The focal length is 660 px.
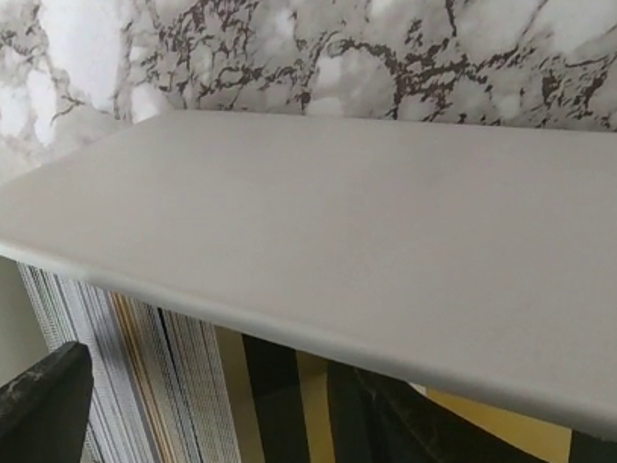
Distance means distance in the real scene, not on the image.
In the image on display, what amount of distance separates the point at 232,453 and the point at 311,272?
6.5 centimetres

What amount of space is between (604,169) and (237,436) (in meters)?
0.088

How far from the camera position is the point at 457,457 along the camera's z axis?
0.082 meters

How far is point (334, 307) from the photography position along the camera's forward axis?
0.298 ft

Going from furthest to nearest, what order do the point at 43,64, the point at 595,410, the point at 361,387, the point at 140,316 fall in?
the point at 43,64 > the point at 140,316 > the point at 361,387 > the point at 595,410

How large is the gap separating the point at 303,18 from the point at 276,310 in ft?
0.268

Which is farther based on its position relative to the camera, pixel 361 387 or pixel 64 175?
pixel 64 175

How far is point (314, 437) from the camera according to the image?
0.158m

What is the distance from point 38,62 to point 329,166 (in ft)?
0.405

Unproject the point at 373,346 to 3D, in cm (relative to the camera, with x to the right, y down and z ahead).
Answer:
(0.8, 1.5, 8.3)

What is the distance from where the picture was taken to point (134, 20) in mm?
176

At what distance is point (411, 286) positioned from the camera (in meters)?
0.093

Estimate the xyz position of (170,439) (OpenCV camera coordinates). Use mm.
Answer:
(-33, 50, 153)

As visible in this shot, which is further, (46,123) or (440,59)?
(46,123)

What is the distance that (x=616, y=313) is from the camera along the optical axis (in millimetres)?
83

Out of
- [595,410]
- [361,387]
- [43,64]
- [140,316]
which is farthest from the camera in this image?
[43,64]

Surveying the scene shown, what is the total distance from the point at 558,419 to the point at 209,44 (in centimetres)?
12.5

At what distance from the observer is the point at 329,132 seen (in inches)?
5.70

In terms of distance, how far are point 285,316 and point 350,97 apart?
7.5 cm

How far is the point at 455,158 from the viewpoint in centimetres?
12.5

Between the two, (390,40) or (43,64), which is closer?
(390,40)

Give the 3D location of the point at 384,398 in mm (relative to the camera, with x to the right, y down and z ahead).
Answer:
(12, 26, 104)

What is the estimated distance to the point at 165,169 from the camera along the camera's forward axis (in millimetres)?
140
